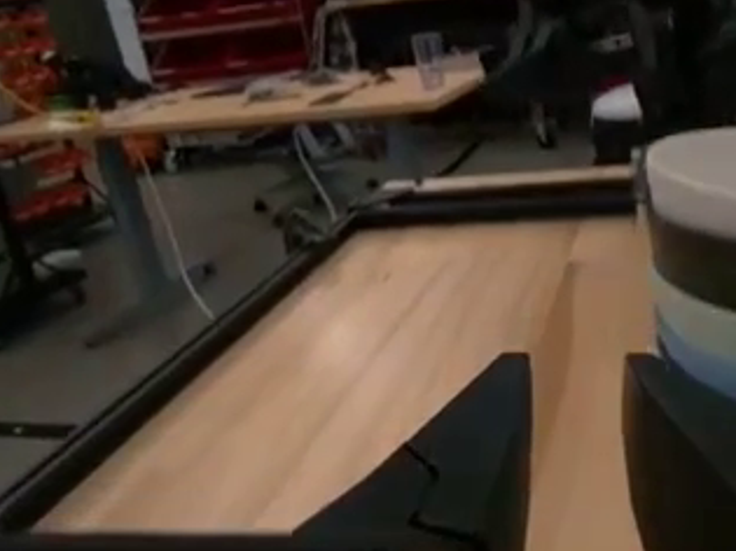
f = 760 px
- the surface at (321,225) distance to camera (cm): 86.0
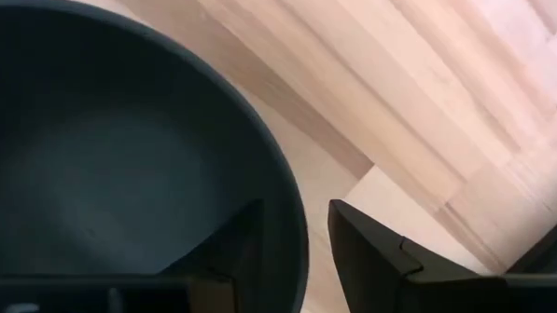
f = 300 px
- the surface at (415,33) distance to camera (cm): 16.2
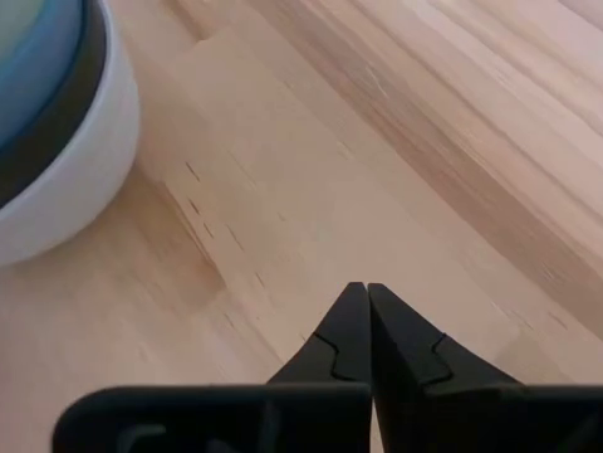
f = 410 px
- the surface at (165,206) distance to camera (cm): 22.3
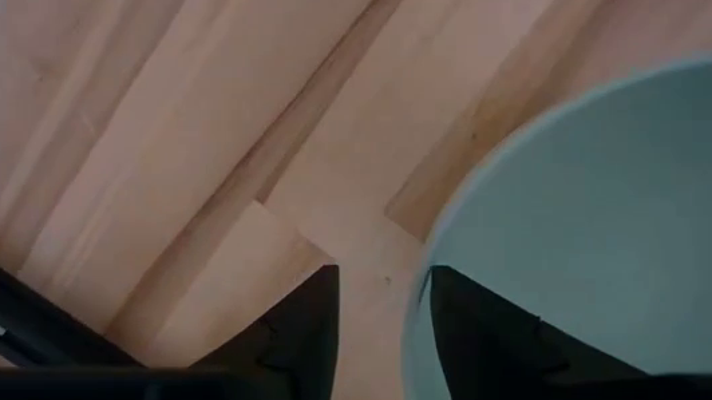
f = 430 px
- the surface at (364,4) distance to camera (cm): 17.1
